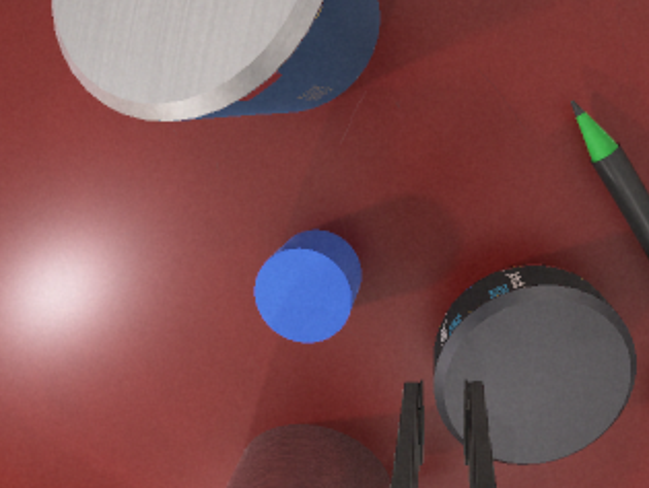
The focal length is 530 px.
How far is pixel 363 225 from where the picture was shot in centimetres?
22.2

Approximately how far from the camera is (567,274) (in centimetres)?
19.7

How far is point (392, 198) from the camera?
217 mm

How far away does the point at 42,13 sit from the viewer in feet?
0.75

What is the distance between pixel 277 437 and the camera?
247mm

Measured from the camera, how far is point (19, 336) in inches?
11.01

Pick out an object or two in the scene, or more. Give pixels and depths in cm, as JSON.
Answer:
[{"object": "can", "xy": [534, 363], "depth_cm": 18.7}, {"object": "cylinder", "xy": [310, 287], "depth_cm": 20.1}]

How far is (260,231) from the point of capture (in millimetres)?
232

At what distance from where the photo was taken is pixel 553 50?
188 mm
